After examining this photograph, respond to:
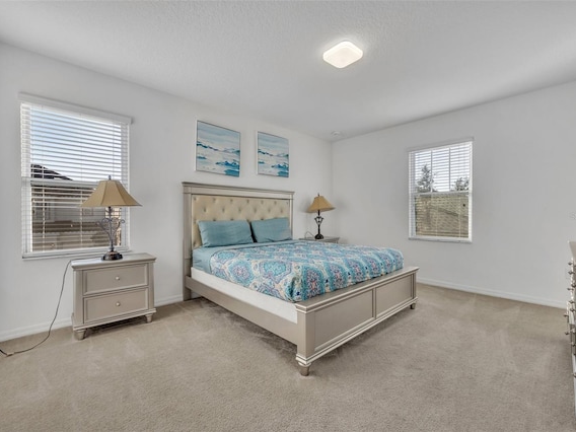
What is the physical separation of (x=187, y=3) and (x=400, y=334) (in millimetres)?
3160

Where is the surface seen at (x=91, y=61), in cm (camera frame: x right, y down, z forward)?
(-192, -151, 261)

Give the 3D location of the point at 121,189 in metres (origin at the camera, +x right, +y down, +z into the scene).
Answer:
(-1.61, -0.26, 2.59)

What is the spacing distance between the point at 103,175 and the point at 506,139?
4.83 metres

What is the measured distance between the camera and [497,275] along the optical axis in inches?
143

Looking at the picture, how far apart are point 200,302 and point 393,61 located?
3.38 metres

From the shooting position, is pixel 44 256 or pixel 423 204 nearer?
pixel 44 256

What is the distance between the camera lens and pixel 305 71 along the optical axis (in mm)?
2827

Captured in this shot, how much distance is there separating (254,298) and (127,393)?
1046mm

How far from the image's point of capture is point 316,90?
328cm

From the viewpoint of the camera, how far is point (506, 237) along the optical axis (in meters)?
3.56

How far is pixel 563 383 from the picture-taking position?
177 centimetres

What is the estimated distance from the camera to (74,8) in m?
1.94

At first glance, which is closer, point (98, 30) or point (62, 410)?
point (62, 410)

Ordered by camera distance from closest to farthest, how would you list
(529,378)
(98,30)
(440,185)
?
(529,378) < (98,30) < (440,185)

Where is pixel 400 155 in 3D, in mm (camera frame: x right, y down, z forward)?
(1845, -997, 4545)

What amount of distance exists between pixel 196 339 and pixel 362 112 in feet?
11.7

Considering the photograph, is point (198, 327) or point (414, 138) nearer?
point (198, 327)

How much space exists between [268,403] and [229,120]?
3.49m

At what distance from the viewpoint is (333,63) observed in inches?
101

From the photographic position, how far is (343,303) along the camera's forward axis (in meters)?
2.17

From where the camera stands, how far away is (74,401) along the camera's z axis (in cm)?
156

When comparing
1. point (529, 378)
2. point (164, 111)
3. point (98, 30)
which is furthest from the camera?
point (164, 111)
